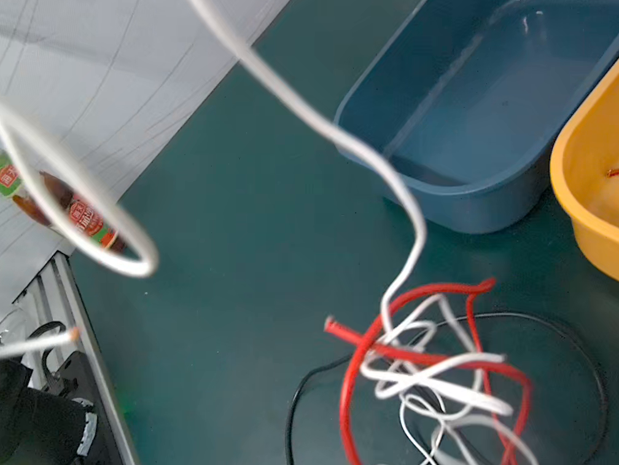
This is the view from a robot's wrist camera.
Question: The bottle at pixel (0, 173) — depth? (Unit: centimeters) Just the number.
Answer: 43.7

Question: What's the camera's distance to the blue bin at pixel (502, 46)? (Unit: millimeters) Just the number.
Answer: 374

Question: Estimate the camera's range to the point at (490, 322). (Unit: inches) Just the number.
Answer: 10.2

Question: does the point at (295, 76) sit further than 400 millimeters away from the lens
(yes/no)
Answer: yes

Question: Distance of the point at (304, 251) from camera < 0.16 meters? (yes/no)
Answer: no

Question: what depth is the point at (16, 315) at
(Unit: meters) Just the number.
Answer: 0.593

